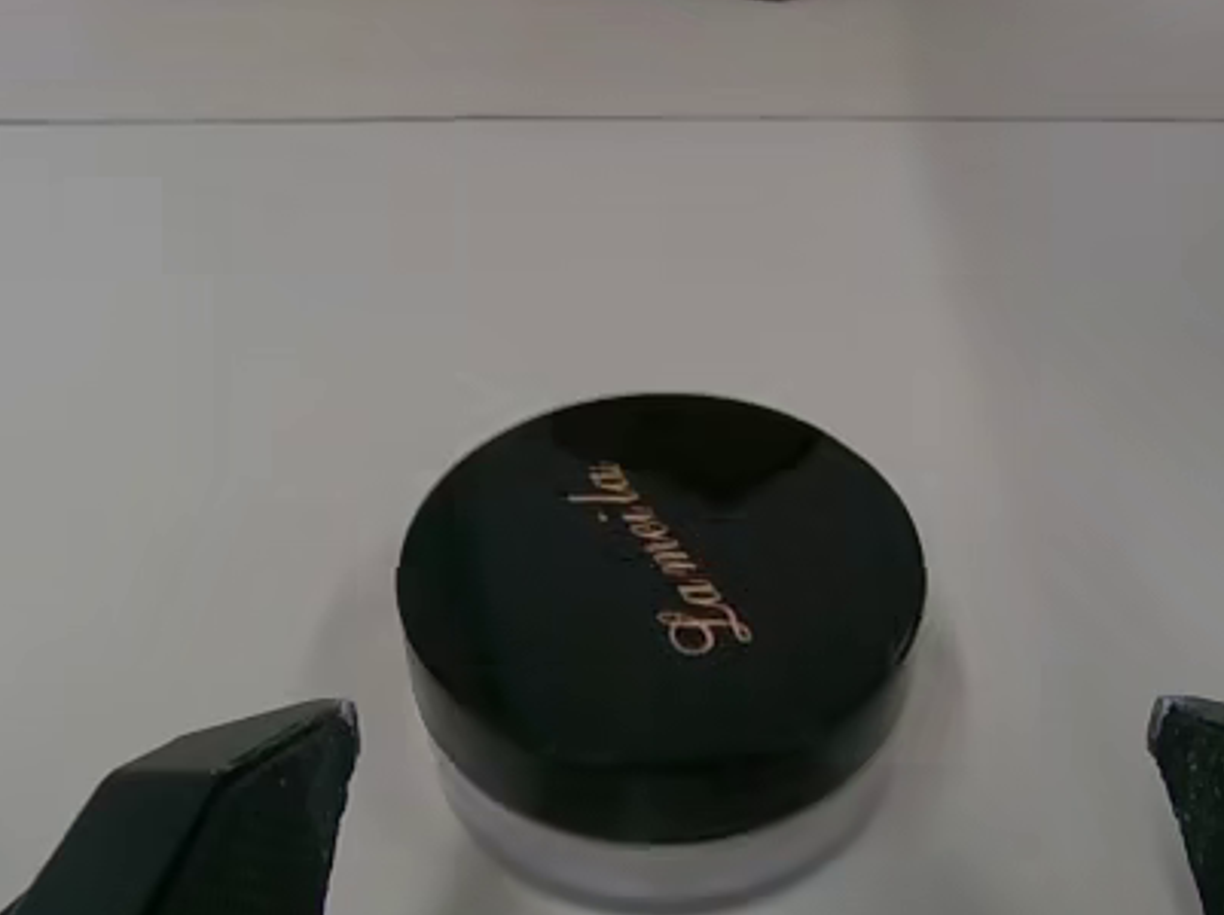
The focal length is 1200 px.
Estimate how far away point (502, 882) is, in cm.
12.6
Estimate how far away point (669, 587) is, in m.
0.118
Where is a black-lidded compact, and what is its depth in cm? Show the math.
Pixel: (660, 587)
Edges: (660, 394), (660, 907)
Apparent size = 907 - 394 = 513 px
Actual size ≈ 5.5 cm
Depth = focal length · actual size / apparent size = 1200 · 5.5 / 513 = 12.9 cm
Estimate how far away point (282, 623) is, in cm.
14.8
